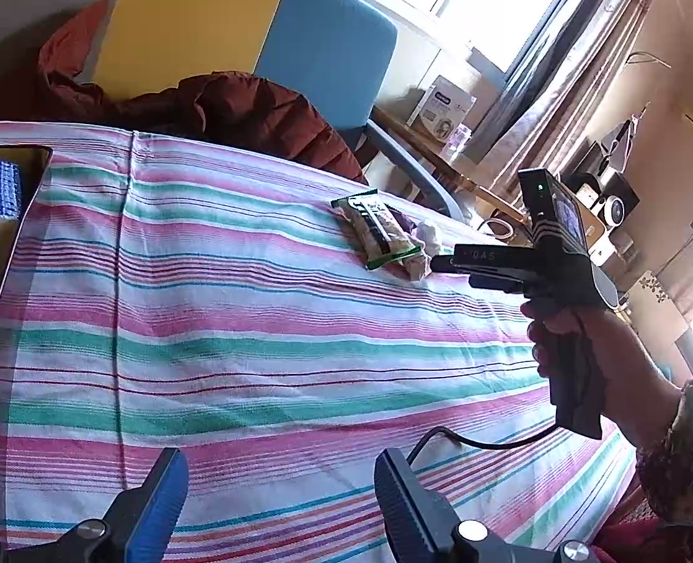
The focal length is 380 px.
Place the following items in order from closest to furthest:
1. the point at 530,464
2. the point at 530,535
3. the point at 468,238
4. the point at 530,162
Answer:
the point at 530,535
the point at 530,464
the point at 468,238
the point at 530,162

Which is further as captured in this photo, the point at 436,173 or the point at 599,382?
the point at 436,173

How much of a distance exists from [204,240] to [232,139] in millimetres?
391

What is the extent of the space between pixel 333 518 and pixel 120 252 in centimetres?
21.0

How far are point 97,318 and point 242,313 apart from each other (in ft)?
0.30

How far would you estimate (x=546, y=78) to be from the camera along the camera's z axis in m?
1.46

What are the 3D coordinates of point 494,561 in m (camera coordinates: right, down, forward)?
(0.033, 0.054, 0.058)

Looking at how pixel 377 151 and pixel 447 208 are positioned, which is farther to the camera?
pixel 377 151

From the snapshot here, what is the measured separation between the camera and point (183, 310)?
213mm

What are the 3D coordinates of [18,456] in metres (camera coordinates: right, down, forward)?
(-0.135, 0.068, 0.101)

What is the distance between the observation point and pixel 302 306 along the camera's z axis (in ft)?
0.90

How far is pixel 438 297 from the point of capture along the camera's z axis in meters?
0.42

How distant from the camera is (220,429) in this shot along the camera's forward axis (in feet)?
0.55

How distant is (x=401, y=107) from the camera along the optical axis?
1.44 metres

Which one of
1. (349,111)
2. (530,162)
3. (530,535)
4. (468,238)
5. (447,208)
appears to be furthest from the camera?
(530,162)

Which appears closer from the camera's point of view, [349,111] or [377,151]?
[349,111]

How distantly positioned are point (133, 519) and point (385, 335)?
0.842ft

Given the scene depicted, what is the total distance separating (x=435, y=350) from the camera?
1.098ft

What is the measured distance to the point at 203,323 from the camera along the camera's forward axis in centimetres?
21.3

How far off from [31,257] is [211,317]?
119mm

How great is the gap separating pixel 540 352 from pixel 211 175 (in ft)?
1.13

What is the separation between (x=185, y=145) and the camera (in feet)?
1.28

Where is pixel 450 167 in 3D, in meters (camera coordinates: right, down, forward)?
(0.313, -0.342, 1.073)
